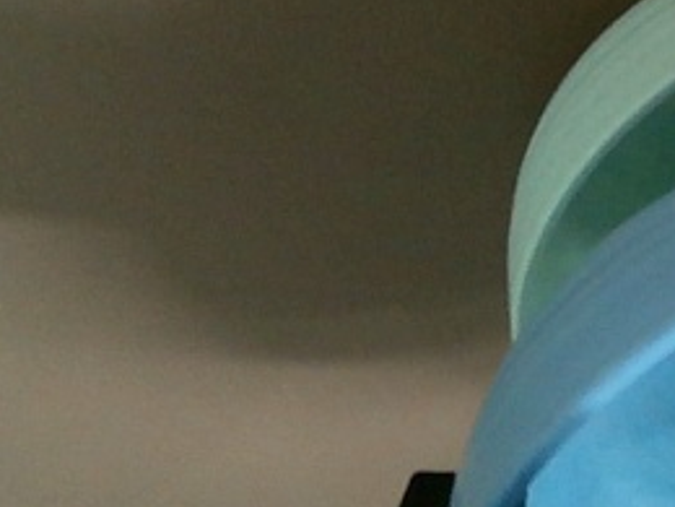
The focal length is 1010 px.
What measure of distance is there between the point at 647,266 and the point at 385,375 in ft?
0.564

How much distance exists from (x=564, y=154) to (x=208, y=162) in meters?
0.084

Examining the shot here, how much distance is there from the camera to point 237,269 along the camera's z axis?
250 mm

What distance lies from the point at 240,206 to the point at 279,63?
3.9 centimetres

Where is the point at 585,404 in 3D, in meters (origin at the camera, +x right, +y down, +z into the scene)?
(0.027, 0.016, 0.107)

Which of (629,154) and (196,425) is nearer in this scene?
(629,154)

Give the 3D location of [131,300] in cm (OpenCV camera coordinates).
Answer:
(-4.8, 1.1, 25.5)

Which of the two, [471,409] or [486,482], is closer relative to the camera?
[486,482]

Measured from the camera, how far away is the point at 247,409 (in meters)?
0.288

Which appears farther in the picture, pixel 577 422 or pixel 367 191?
pixel 367 191

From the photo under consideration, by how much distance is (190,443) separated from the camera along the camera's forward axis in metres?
0.294

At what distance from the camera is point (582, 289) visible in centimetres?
12.8

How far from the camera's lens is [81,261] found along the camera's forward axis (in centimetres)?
24.5

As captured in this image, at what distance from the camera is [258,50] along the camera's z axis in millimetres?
210

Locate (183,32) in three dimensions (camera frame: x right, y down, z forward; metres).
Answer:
(-0.030, -0.044, 0.205)

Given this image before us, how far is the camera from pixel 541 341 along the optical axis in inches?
5.06

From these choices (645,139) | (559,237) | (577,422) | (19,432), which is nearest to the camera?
(577,422)

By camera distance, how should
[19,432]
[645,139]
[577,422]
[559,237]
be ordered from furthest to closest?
[19,432], [645,139], [559,237], [577,422]

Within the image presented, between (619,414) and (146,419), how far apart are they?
0.497ft

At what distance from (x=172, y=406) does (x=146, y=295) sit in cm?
4.2

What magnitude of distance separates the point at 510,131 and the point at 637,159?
3.0 cm

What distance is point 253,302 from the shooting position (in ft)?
0.849

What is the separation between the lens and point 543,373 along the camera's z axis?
120mm
